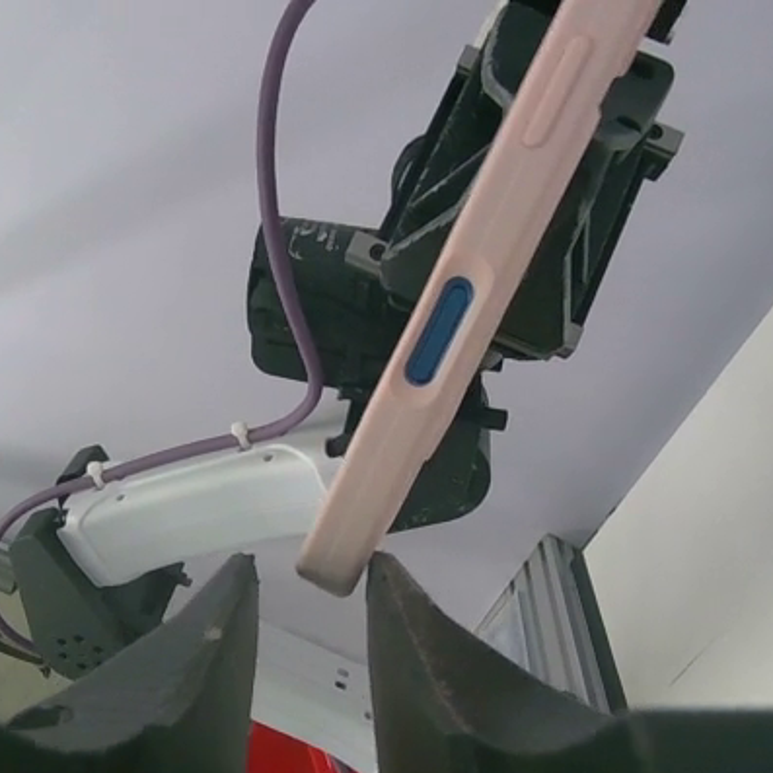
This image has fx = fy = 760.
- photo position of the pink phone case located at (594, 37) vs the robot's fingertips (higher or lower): Higher.
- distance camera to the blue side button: 5 inches.
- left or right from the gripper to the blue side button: Right.
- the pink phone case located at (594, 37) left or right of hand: Right.
